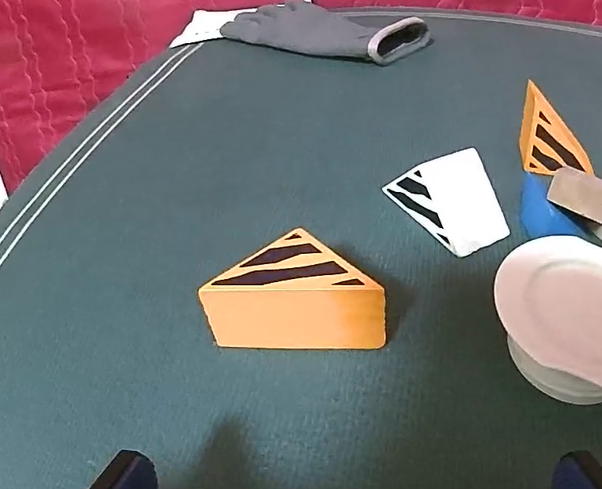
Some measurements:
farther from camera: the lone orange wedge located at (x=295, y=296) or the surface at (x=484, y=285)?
The surface at (x=484, y=285)
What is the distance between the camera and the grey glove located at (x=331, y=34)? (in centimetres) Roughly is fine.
38 cm
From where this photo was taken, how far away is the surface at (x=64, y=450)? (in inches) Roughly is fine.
6 in
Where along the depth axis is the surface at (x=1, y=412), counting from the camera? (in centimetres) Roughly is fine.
15 cm
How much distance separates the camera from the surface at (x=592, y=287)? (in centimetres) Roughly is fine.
14 cm
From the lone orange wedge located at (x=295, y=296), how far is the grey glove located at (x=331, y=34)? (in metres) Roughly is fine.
0.31 m
